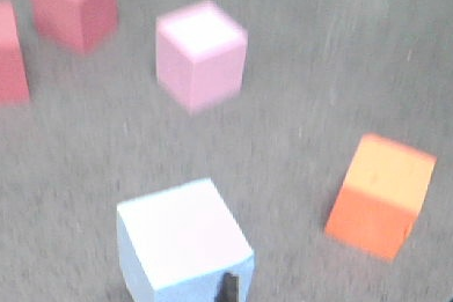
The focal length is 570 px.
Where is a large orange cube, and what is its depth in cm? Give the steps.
Position in the image: (380, 199)
Edge pixels: (360, 248), (402, 145)
Size in pixels = sqrt((402 - 360)^2 + (248 - 145)^2) = 111 px
Actual size: about 8.8 cm
Depth = focal length * actual size / size in pixels = 570 * 8.8 / 111 = 45.2 cm
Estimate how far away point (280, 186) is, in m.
0.502
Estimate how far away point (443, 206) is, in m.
0.503
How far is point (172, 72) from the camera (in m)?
0.544
